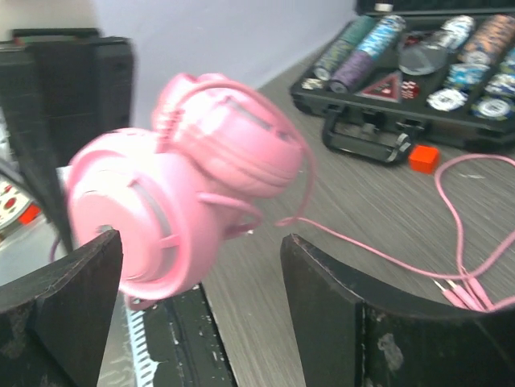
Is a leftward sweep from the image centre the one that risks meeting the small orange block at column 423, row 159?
No
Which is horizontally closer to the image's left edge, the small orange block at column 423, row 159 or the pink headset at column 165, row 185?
The pink headset
